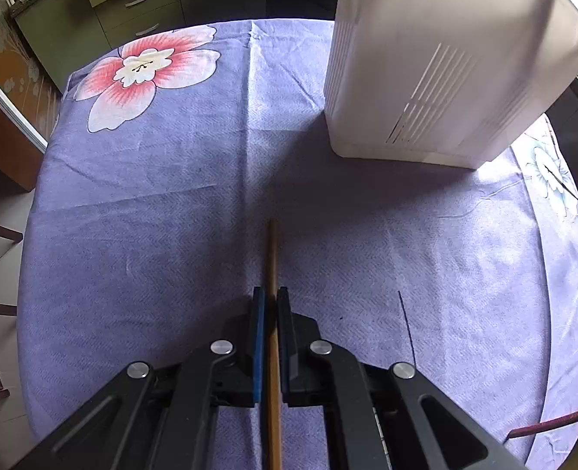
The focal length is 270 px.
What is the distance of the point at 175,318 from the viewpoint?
126mm

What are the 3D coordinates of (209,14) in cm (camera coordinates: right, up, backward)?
(-45.9, 136.6, -117.1)

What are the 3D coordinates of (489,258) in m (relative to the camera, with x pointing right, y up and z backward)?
(0.144, -0.017, -0.149)

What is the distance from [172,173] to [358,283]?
0.420 feet

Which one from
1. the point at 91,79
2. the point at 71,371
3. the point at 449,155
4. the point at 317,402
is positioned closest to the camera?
the point at 317,402

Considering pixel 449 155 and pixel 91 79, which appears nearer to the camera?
pixel 449 155

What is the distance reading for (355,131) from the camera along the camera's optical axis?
0.136m

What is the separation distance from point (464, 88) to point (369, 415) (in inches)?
5.45

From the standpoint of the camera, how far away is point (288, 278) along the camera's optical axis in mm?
137

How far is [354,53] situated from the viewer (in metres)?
0.091

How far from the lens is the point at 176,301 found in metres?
0.129

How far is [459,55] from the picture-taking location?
0.076 metres

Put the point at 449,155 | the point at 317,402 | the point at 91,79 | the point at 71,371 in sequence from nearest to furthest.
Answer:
the point at 317,402 < the point at 71,371 < the point at 449,155 < the point at 91,79

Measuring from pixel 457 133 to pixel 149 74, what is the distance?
0.252 meters

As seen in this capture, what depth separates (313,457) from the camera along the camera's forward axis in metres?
0.106

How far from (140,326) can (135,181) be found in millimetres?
92

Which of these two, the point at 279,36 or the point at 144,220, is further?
the point at 279,36

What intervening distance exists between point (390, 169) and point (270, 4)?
1.517m

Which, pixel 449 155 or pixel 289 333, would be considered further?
pixel 449 155

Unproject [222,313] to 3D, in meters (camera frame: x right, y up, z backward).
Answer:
(-0.034, -0.040, -0.129)

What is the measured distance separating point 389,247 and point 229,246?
9.0 cm

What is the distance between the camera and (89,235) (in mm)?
136

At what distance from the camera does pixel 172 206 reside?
0.145 meters
